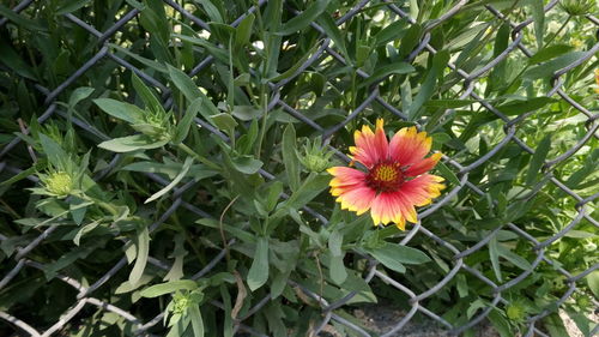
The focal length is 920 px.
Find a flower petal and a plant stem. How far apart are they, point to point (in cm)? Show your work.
Flower petal: at (370, 145), depth ≈ 58.7 cm
Plant stem: at (198, 156), depth ≈ 55.5 cm
Gap in the image plane ≈ 10.6 cm
Depth gap = 58.7 - 55.5 = 3.2 cm
Distance = √(gap in the image plane² + depth gap²) = √(10.6² + 3.2²) = 11.1 cm
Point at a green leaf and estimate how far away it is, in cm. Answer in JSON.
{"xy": [132, 144], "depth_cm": 54.0}
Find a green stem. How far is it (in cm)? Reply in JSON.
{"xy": [264, 121], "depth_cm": 56.8}
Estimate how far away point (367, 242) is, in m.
0.593
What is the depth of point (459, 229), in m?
0.726
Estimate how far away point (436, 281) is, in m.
0.764
